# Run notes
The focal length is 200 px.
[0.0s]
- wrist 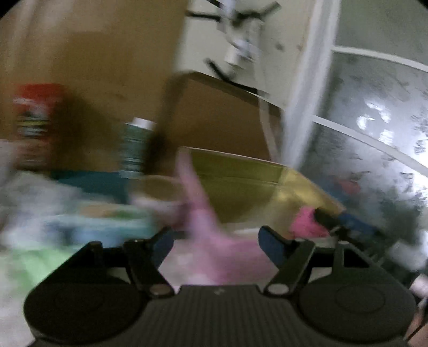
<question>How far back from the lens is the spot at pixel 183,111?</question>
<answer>~433mm</answer>
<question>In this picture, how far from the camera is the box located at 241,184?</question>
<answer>~490mm</answer>
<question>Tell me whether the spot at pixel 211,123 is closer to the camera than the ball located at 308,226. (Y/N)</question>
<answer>N</answer>
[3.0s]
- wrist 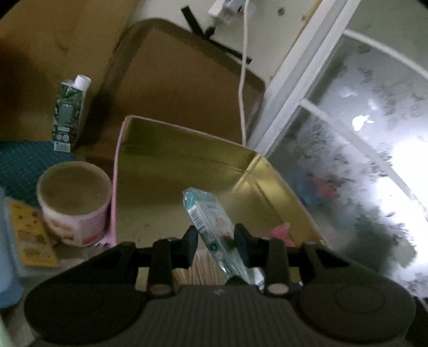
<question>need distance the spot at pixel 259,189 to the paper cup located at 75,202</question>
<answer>~349mm</answer>
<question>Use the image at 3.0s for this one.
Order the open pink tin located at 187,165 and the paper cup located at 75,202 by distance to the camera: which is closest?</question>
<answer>the paper cup</answer>
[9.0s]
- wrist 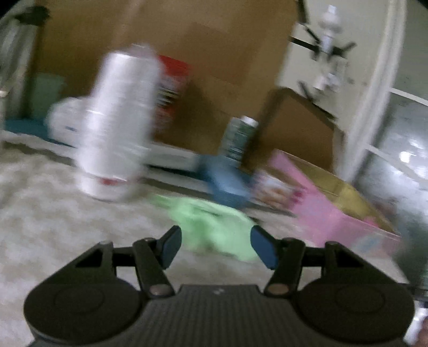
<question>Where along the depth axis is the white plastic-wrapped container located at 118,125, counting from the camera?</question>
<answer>~161mm</answer>
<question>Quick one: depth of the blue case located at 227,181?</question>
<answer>~284mm</answer>
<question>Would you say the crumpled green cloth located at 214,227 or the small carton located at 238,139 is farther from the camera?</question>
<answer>the small carton</answer>
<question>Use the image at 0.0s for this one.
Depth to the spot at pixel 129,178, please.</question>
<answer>~385mm</answer>
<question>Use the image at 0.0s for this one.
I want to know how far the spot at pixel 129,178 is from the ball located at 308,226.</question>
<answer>~357mm</answer>
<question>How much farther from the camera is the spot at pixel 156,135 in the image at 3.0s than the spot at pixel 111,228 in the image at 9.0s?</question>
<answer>169mm</answer>
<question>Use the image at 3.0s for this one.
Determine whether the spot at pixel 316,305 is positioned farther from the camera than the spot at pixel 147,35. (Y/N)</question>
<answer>N</answer>
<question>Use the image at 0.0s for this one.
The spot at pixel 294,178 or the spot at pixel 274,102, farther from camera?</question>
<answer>the spot at pixel 274,102</answer>
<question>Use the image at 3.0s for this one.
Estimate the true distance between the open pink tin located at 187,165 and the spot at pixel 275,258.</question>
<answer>~319mm</answer>
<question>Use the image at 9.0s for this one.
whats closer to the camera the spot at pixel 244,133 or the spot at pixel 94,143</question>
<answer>the spot at pixel 94,143</answer>
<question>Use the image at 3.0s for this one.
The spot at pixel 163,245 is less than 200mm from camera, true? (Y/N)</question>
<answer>Y</answer>
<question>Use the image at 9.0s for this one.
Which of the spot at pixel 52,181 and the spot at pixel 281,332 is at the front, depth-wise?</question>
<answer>the spot at pixel 281,332</answer>
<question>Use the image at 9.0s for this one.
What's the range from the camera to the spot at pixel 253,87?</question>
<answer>~464mm</answer>
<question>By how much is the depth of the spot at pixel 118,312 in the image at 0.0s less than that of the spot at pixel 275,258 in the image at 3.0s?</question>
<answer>36mm</answer>
